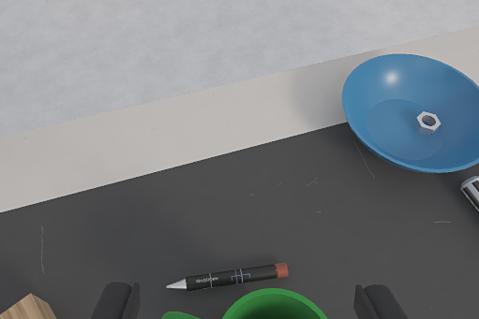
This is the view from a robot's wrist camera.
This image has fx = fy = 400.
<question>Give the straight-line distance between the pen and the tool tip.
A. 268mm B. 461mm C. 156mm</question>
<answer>C.</answer>
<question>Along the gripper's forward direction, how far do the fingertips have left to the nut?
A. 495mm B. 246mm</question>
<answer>B.</answer>
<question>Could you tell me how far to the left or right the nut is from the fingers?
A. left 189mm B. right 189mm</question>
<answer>B.</answer>
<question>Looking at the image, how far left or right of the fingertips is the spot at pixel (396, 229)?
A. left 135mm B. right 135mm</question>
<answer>B.</answer>
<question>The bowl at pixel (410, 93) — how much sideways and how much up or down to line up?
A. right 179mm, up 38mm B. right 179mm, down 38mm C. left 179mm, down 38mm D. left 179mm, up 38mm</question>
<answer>A.</answer>
